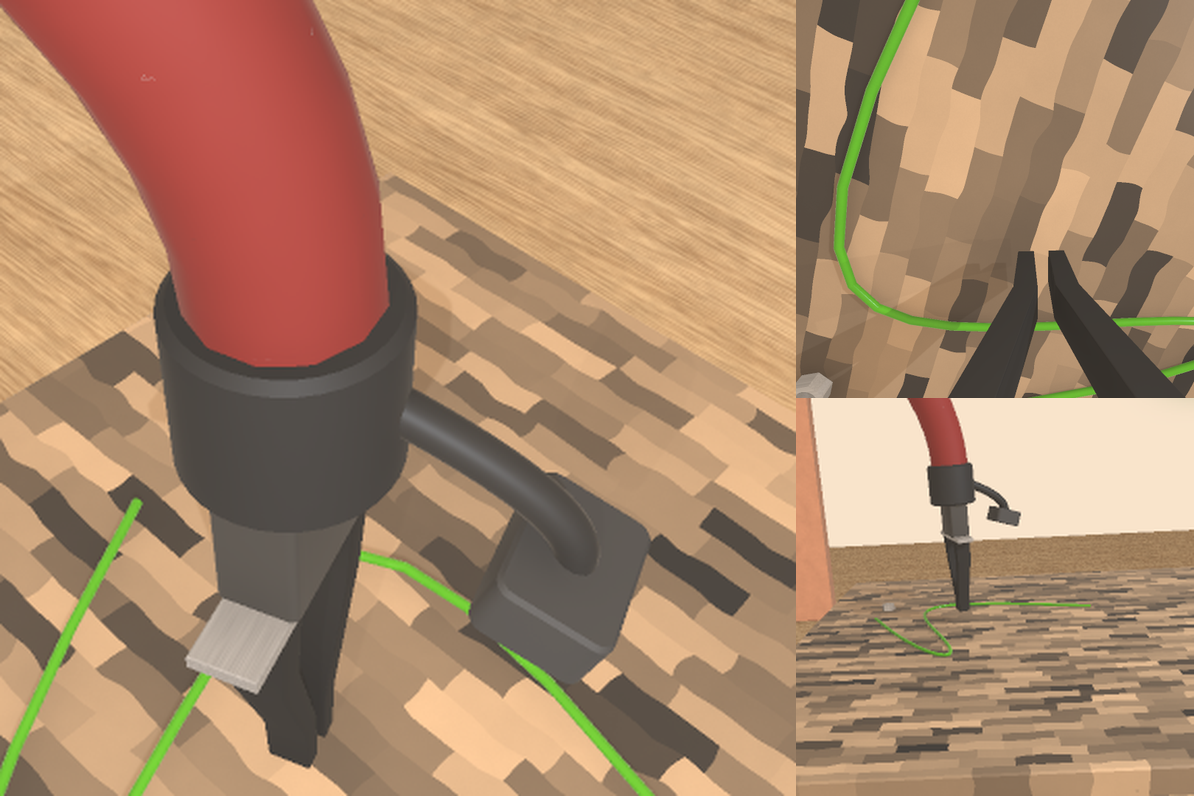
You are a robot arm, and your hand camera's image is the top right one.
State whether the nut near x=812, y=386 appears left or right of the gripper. Hmm, left.
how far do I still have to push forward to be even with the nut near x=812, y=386 0.5 inches from the fingertips.
